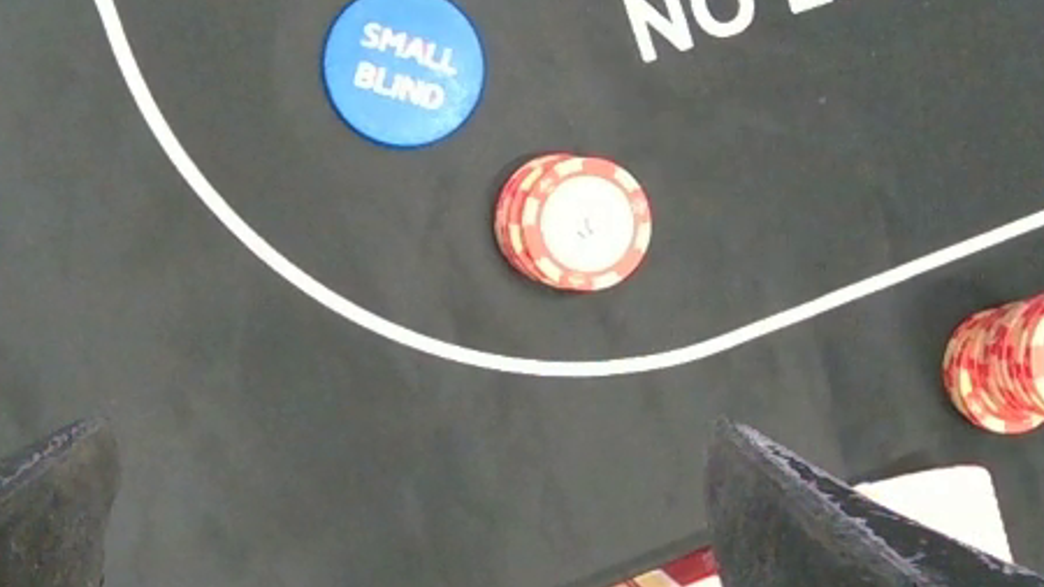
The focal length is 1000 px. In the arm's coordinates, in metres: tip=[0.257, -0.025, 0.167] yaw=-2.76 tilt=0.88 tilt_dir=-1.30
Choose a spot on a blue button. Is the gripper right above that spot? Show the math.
Blue button: at (400, 63)
Where the gripper would land: (360, 373)
Error right in the picture ~ 0.011 m
Error up in the picture ~ 0.094 m
Picture right, in the arm's axes = (cos(yaw), sin(yaw)) = (cos(-2.76), sin(-2.76)) = (-0.928, -0.372)
Picture up, in the arm's axes = (-sin(yaw), cos(yaw)) = (0.372, -0.928)
Move = error right * picture right + error up * picture up = 0.011 * (-0.928, -0.372) + 0.094 * (0.372, -0.928) = (0.025, -0.091) m
New position = tip + move = (0.257, -0.025) + (0.025, -0.091) = (0.282, -0.116) m
Distance to move = sqrt(0.025**2 + (-0.091)**2) = 0.094 m
Lined up (within 0.02 m)? 0.094 >= 0.02, so no
